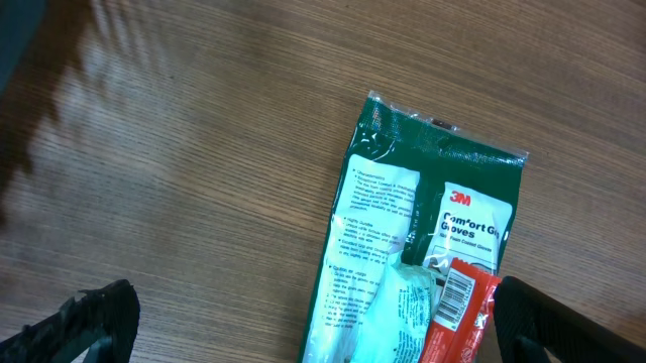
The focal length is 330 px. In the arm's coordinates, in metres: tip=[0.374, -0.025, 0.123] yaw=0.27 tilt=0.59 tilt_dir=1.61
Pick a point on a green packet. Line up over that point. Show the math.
Green packet: at (427, 198)
Where the gripper would land: (293, 253)
Offset right in the image: about 0.092 m
Offset up in the image: about 0.039 m
Image right, in the arm's axes = (cos(yaw), sin(yaw)) = (cos(0.27), sin(0.27)) = (0.964, 0.267)
Image up, in the arm's axes = (-sin(yaw), cos(yaw)) = (-0.267, 0.964)
Move = offset right * image right + offset up * image up = 0.092 * (0.964, 0.267) + 0.039 * (-0.267, 0.964) = (0.078, 0.062) m
New position = tip + move = (0.374, -0.025) + (0.078, 0.062) = (0.452, 0.037) m
Distance to move = sqrt(0.078^2 + 0.062^2) = 0.100 m
Already lined up (within 0.02 m)? 0.100 >= 0.02, so no
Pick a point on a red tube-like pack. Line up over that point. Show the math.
Red tube-like pack: at (465, 309)
Where the gripper would land: (293, 253)
Offset right in the image: about 0.096 m
Offset up in the image: about -0.027 m
Image right, in the arm's axes = (cos(yaw), sin(yaw)) = (cos(0.27), sin(0.27)) = (0.964, 0.267)
Image up, in the arm's axes = (-sin(yaw), cos(yaw)) = (-0.267, 0.964)
Move = offset right * image right + offset up * image up = 0.096 * (0.964, 0.267) + (-0.027) * (-0.267, 0.964) = (0.100, 0.000) m
New position = tip + move = (0.374, -0.025) + (0.100, 0.000) = (0.474, -0.025) m
Distance to move = sqrt(0.100^2 + 0.000^2) = 0.100 m
Already lined up (within 0.02 m)? 0.100 >= 0.02, so no
